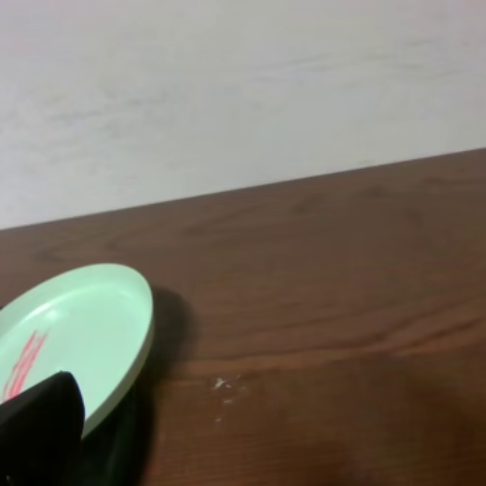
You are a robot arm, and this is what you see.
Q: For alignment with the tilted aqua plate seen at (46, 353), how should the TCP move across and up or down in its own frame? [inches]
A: left 7.7, down 6.2
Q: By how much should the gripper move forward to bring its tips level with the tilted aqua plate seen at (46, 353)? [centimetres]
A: 21.0
